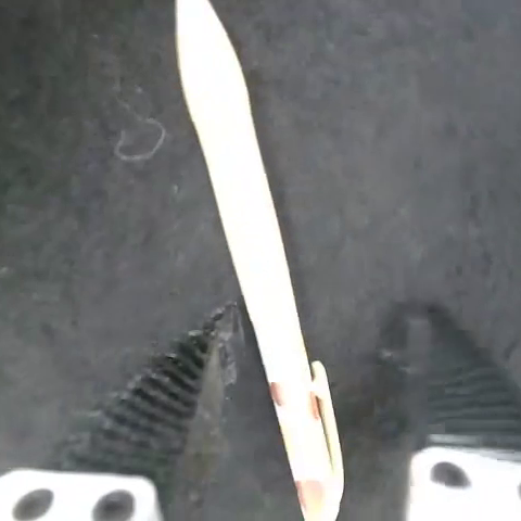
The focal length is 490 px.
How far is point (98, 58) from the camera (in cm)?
10.1
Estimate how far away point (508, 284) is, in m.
0.13
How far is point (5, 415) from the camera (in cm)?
12.5
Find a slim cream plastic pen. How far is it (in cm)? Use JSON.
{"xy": [213, 80], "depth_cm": 10.4}
